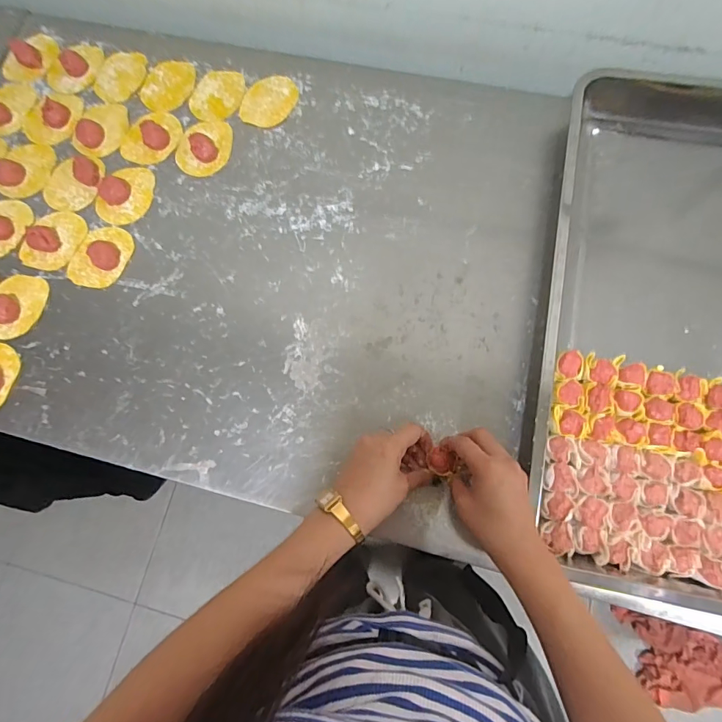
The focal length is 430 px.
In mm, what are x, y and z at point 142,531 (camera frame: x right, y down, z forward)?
(-623, 487, 1235)

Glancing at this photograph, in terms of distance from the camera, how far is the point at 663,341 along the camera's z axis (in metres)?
0.494

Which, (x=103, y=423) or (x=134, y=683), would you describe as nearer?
(x=134, y=683)

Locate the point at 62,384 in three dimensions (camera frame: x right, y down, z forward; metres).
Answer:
(-0.361, 0.029, 0.523)

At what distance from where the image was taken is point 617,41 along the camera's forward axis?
53.5 centimetres

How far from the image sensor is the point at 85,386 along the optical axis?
1.707 ft

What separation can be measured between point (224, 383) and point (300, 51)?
0.493 meters

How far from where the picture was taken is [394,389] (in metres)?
0.500

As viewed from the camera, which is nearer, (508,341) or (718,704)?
(508,341)

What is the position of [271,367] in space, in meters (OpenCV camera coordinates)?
(-0.107, 0.008, 0.515)

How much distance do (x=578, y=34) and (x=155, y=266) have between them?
0.607m

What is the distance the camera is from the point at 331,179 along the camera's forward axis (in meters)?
0.570

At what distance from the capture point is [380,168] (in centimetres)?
57.1

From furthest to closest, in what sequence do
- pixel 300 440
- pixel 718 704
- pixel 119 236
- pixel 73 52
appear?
pixel 718 704
pixel 73 52
pixel 119 236
pixel 300 440

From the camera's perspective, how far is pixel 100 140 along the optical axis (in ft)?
1.953

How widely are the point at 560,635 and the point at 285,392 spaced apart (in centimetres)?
34.3

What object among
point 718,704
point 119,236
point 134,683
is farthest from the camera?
point 718,704

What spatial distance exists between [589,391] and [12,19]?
94.9cm

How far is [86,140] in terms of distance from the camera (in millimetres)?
595

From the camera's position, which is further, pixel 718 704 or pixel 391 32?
pixel 718 704

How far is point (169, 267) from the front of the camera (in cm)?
55.4

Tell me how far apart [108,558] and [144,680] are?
115.2cm

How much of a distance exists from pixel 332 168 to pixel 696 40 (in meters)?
0.466
